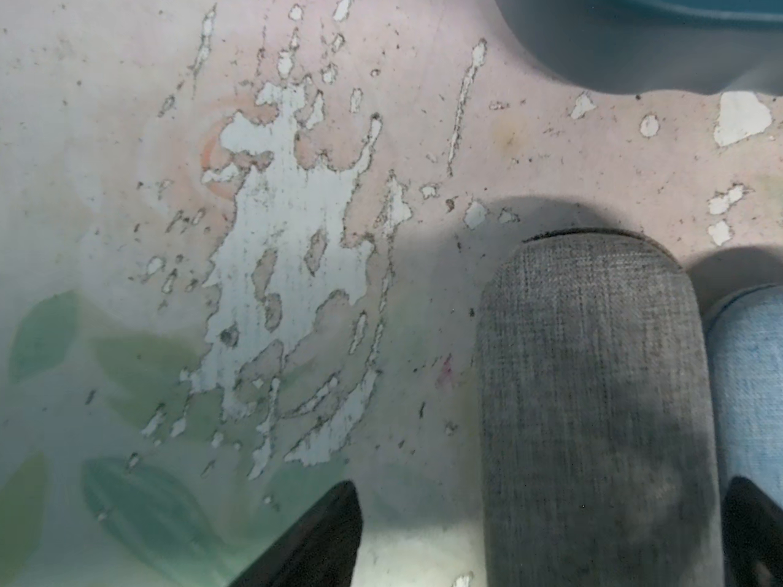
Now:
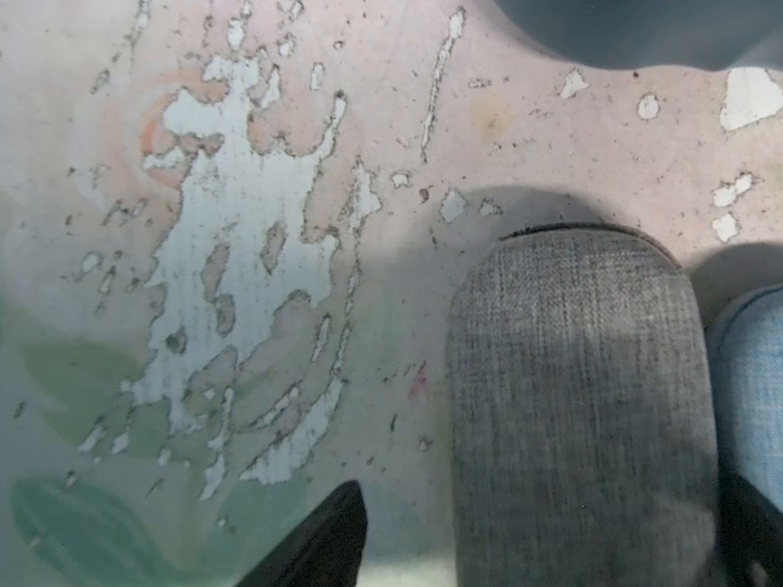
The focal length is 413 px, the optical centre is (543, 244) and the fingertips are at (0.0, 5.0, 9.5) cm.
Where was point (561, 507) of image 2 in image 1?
[577, 474]
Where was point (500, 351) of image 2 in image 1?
[525, 337]
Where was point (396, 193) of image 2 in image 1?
[425, 203]
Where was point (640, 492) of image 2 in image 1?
[646, 461]
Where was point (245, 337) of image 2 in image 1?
[290, 332]
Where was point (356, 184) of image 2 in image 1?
[389, 196]
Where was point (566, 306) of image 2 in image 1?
[582, 299]
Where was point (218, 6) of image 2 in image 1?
[269, 40]
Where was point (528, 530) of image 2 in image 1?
[548, 493]
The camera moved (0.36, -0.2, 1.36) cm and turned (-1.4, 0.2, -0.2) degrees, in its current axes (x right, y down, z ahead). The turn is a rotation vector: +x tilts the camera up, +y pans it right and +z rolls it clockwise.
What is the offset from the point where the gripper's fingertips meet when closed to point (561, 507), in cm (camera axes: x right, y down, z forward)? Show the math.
In image 1: (577, 474)
Lens distortion: small
Without the rotation = (577, 474) rotated by (1.4, -0.2, 0.2) degrees = (574, 461)
Shift in y = 461 − 507 = -46 px
Pixels from centre = 461 − 244 = 217 px
Depth = (focal length × move down − pixels from centre × move ahead) / shift = (413 × (-0.2) − 217 × 1.36) / (-46) = (-82.6 − 295.12) / (-46) = -377.72 / (-46) = 8.2 cm
Right of the camera ≈ 0.4 cm
Down from the camera ≈ 4.9 cm
Offset = (right, down, depth) − fingertips = (0.4, 4.9, 8.2) − (0.0, 5.0, 9.5) = (0.4, -0.1, -1.3) cm
Between the fingers? yes
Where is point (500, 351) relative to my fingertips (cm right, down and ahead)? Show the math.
In image 1: (525, 337)
Lens distortion: small
Without the rotation = (525, 337) rotated by (1.4, -0.2, 0.2) degrees = (523, 326)
Shift in y = 326 − 351 = -25 px
Pixels from centre = 326 − 244 = 82 px
Depth = (focal length × move down − pixels from centre × move ahead) / shift = (413 × (-0.2) − 82 × 1.36) / (-25) = (-82.6 − 111.52) / (-25) = -194.12 / (-25) = 7.8 cm
Right of the camera = (x − centre x) × depth / focal length = (500 − 543) × 7.8 / 413 = -0.8 cm
Down from the camera = (y − centre y) × depth / focal length = (351 − 244) × 7.8 / 413 = 2.0 cm
Offset = (right, down, depth) − fingertips = (-0.8, 2.0, 7.8) − (0.0, 5.0, 9.5) = (-0.8, -3.0, -1.7) cm
Between the fingers? no
